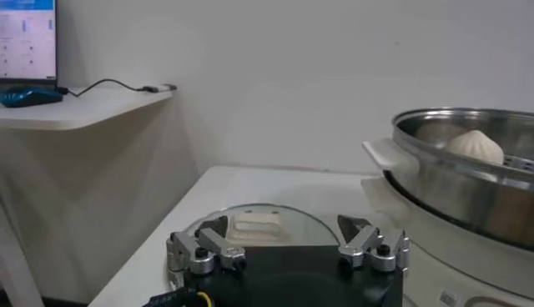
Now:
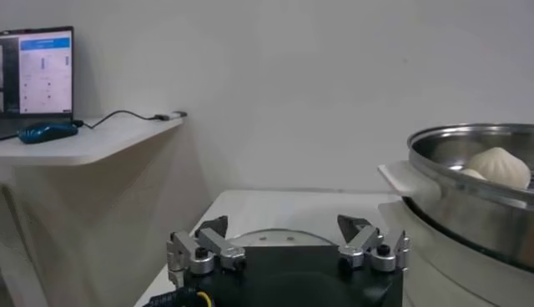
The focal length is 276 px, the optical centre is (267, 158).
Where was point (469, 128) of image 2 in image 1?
[450, 112]
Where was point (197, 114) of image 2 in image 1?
[186, 88]
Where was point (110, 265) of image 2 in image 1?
[95, 237]
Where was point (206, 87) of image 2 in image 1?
[197, 60]
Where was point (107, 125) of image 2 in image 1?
[93, 93]
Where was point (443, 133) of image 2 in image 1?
[426, 115]
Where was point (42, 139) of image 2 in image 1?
[24, 104]
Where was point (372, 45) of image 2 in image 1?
[365, 26]
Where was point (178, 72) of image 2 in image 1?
[168, 43]
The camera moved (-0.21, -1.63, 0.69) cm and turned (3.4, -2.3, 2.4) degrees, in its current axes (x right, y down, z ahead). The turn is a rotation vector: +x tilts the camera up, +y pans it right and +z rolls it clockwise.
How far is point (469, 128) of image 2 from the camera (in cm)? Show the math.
Match in image 1: (450, 112)
Lens distortion: small
With the camera's turn undone = (450, 112) rotated by (-3.4, 2.3, -2.4) degrees = (463, 120)
Parallax in y = 120 − 128 = -8 px, too small to triangulate
Depth ≈ 44.6 cm
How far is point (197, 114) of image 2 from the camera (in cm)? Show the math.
Match in image 1: (186, 88)
Lens distortion: small
With the camera's turn undone = (186, 88) rotated by (-3.4, 2.3, -2.4) degrees = (196, 109)
Parallax in y = 109 − 114 = -5 px, too small to triangulate
Depth ≈ 76.4 cm
